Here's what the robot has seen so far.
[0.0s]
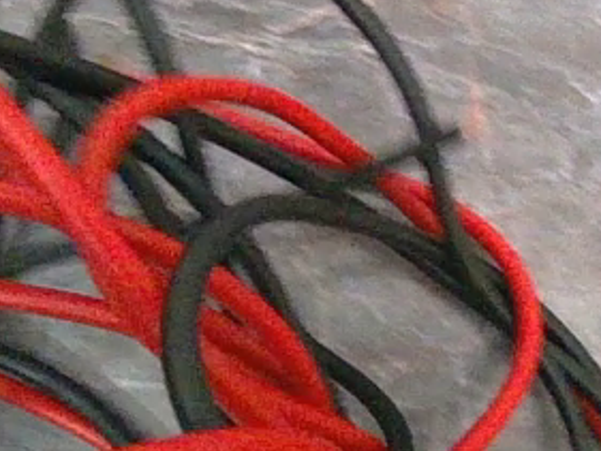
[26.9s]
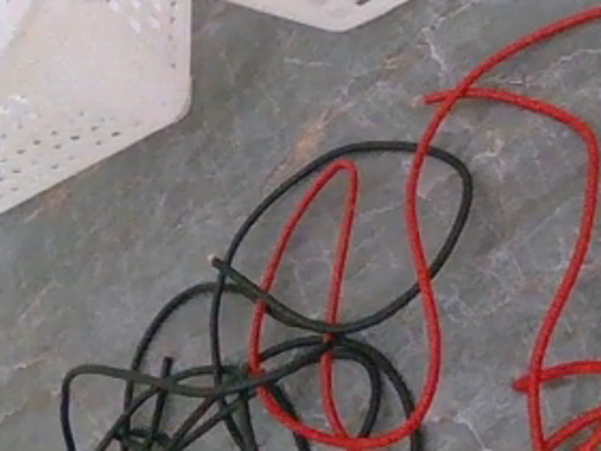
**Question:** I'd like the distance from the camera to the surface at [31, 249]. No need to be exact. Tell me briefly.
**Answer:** Maybe 43 centimeters.

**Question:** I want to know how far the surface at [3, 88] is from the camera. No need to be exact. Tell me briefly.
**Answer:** Roughly 30 centimeters.

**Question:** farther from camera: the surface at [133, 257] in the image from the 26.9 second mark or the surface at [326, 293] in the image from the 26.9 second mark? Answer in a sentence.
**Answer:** The surface at [133, 257] in the image from the 26.9 second mark is the farther one.

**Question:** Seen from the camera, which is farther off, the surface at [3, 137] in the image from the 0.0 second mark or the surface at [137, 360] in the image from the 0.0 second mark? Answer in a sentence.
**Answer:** The surface at [137, 360] in the image from the 0.0 second mark is further away.

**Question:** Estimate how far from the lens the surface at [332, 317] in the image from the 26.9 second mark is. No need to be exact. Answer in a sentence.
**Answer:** The depth is 28 centimeters.

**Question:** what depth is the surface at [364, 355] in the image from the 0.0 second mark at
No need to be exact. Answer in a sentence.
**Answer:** It's roughly 13 centimeters from the lens.

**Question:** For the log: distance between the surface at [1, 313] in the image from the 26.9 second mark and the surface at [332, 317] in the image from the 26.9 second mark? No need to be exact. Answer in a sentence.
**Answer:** The distance is about 22 centimeters.

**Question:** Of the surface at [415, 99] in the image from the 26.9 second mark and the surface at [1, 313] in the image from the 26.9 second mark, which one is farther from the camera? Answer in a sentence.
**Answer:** The surface at [1, 313] in the image from the 26.9 second mark is further away.

